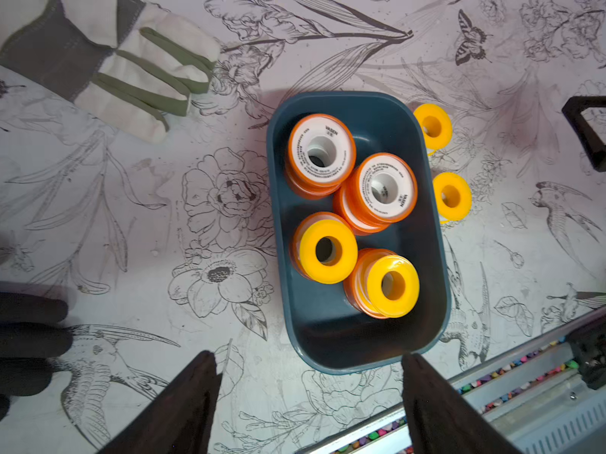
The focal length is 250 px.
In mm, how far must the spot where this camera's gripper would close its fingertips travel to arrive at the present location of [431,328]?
205

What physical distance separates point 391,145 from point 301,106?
0.402 feet

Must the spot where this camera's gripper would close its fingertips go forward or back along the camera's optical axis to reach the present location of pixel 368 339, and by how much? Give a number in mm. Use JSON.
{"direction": "forward", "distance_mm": 174}

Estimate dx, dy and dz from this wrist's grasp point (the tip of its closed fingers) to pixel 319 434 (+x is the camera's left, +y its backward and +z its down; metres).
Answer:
(-0.015, -0.179, 0.159)

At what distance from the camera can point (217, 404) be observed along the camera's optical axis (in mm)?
263

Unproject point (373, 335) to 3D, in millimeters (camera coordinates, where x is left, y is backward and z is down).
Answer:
(-77, -275, 109)

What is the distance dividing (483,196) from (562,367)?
241 millimetres

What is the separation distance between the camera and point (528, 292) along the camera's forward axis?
1.112 ft

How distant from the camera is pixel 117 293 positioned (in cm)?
26.1

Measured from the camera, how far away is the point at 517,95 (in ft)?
1.242

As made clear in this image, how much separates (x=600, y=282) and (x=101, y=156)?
0.675 m

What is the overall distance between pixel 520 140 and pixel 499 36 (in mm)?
163

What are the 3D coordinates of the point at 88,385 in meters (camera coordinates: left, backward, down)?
(0.199, -0.248, 0.138)

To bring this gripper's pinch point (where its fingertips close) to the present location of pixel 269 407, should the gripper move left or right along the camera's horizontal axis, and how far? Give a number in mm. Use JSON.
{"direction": "left", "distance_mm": 39}

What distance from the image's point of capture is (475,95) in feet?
1.196

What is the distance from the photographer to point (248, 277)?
0.928 ft

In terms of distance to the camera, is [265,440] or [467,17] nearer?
[265,440]

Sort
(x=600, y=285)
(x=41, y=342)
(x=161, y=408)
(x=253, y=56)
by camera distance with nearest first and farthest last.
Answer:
1. (x=161, y=408)
2. (x=41, y=342)
3. (x=253, y=56)
4. (x=600, y=285)

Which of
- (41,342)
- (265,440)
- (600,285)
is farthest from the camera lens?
(600,285)

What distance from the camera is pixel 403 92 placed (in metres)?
0.345

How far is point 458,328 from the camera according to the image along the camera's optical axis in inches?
12.43

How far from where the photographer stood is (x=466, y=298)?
12.70 inches

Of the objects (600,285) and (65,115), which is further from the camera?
(600,285)

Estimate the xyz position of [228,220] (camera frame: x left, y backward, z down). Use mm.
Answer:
(82, -287, -7)

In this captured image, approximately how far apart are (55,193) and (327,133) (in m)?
0.277

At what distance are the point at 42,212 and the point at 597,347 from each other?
26.95 inches

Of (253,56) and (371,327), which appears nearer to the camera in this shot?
(371,327)
